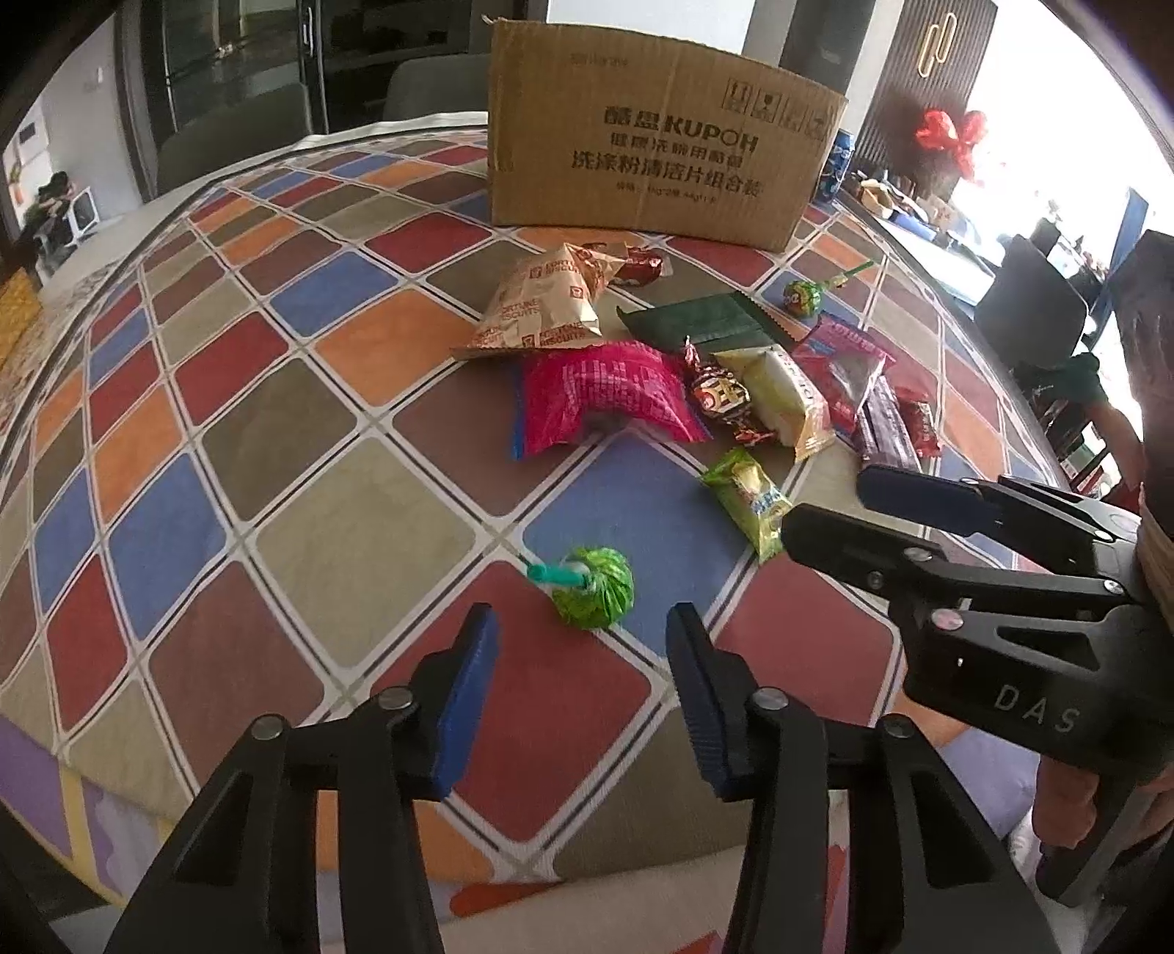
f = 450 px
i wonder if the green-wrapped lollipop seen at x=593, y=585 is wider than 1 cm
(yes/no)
Yes.
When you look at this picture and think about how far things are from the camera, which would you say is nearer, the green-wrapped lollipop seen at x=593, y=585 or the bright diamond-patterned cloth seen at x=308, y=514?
The green-wrapped lollipop.
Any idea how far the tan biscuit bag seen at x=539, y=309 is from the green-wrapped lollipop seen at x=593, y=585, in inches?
Approximately 5 in.
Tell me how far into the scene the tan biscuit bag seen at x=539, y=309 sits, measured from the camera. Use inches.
Approximately 7 in.
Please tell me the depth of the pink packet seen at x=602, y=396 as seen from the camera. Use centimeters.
Approximately 16 cm.
